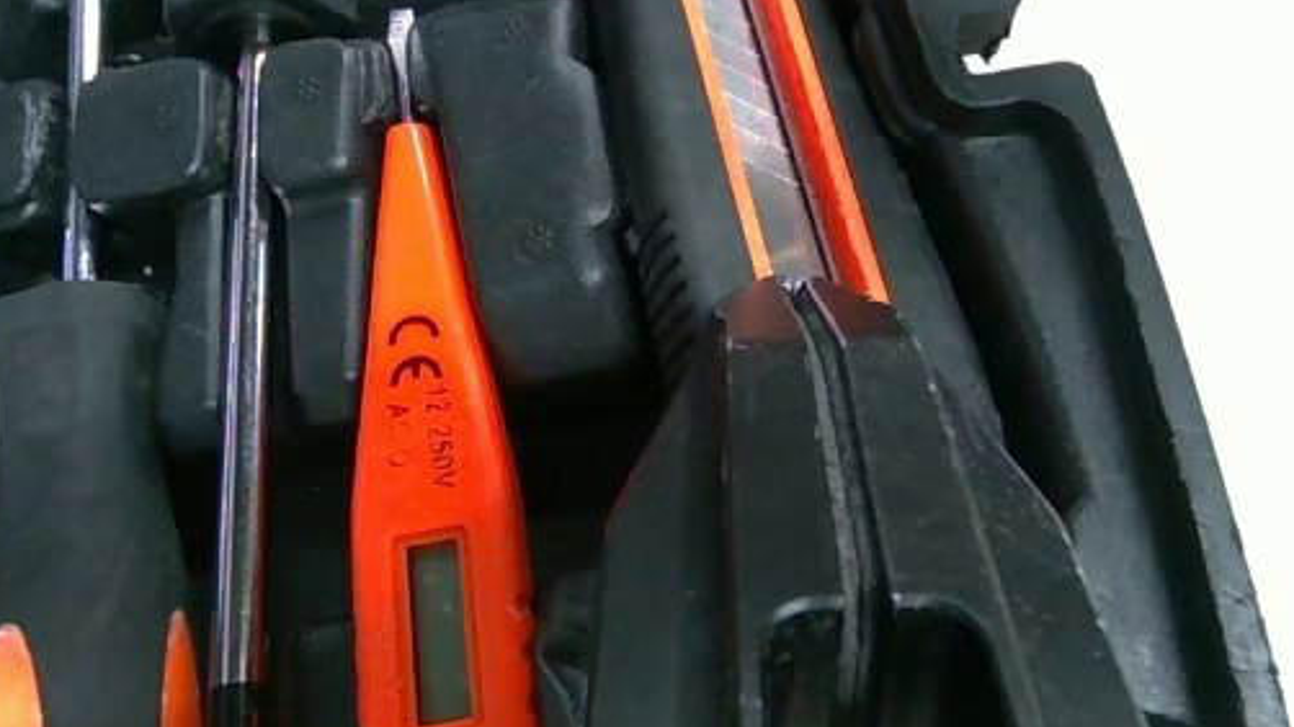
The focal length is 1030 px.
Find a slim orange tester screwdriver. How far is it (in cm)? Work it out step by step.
Pixel: (421, 491)
Endpoints: (359, 446), (506, 439)
Apparent size = √((506 - 359)² + (446 - 439)²) = 147 px
Real size ≈ 1.5 cm
Distance from the camera = focal length · real size / apparent size = 1030 · 1.5 / 147 = 10.5 cm
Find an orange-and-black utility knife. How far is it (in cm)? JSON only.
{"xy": [707, 29], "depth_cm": 12.4}
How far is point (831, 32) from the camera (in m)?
0.13
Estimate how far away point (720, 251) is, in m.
0.11
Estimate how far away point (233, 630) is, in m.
0.10
